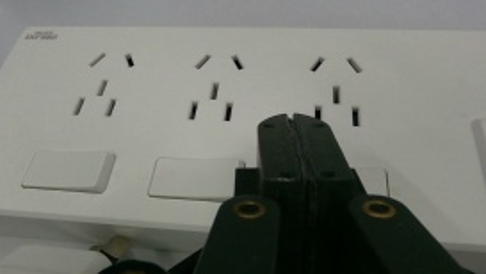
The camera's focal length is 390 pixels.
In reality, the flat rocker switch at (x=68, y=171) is 0.5 inches wide.
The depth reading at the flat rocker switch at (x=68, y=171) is 4.9 inches.
